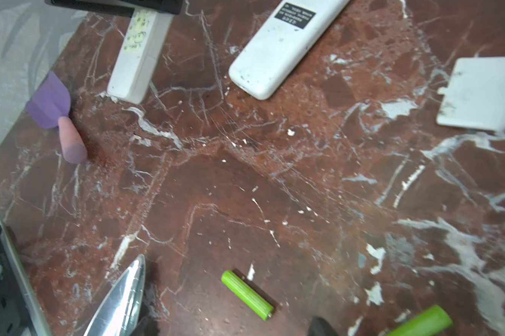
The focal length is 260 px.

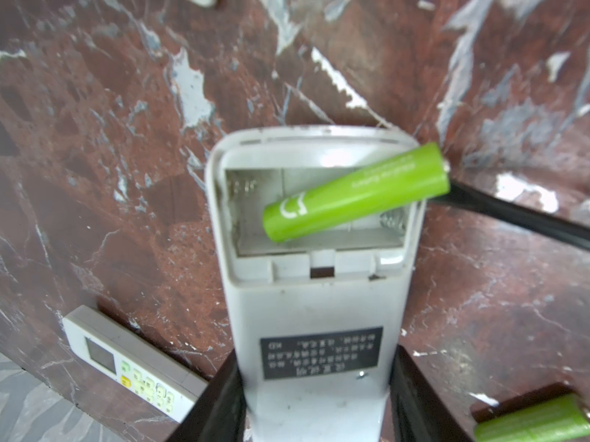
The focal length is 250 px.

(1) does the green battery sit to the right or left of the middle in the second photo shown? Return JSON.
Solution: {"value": "right"}
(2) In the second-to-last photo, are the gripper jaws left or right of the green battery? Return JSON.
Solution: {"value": "left"}
